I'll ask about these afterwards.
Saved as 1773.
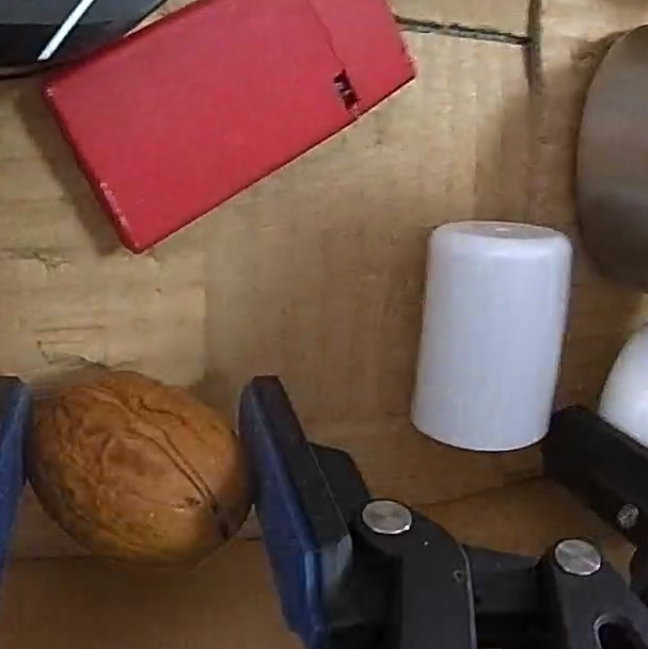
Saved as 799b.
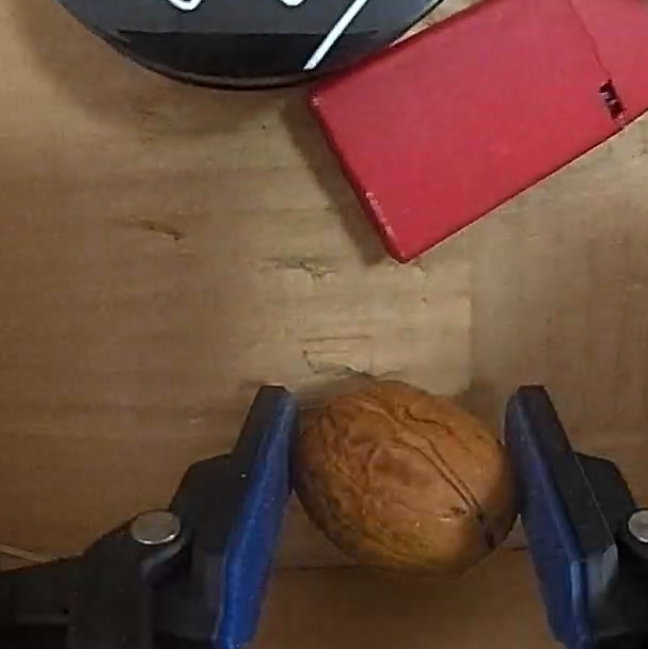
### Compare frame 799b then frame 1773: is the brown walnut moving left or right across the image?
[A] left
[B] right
A

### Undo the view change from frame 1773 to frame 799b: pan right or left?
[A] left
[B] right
B

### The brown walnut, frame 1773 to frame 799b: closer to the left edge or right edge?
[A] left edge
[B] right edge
B

